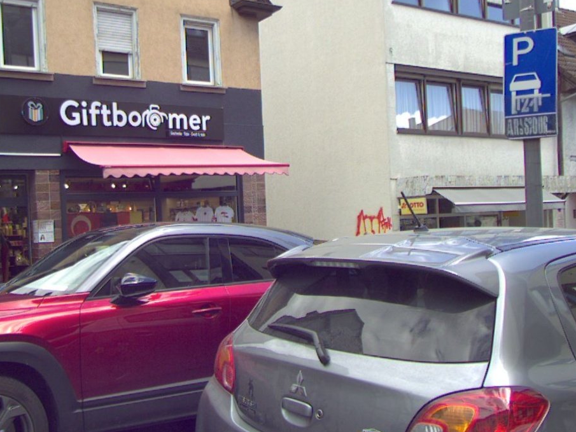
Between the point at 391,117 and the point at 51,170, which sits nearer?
the point at 51,170

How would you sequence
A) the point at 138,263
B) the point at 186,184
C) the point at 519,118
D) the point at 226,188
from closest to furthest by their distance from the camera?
the point at 138,263 → the point at 519,118 → the point at 226,188 → the point at 186,184

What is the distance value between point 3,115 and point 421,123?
11.9m

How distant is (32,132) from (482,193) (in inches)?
463

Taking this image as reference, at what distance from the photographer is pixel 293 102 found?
67.7 feet

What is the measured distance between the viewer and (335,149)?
19175 mm

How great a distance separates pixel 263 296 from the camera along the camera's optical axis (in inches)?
113

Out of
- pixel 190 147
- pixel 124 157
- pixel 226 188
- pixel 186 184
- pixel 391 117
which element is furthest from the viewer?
pixel 391 117

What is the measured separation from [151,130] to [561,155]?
15.7m

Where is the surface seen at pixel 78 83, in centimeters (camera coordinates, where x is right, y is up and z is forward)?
(-415, 255, 1199)

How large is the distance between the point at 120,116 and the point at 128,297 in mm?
9191

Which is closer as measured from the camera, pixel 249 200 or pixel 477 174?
pixel 249 200

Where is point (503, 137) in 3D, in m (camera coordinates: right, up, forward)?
(1.90, 0.68, 6.06)

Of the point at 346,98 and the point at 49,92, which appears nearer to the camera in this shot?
the point at 49,92

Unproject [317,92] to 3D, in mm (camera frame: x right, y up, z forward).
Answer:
(827, 3643, 19732)

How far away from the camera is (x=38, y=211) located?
450 inches

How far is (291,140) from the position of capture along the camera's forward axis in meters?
20.8

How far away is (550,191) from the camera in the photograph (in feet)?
64.2

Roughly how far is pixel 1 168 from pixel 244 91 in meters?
5.88

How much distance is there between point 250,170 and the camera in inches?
579

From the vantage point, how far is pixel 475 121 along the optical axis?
20.8m

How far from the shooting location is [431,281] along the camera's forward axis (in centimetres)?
227

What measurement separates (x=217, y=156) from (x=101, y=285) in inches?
362
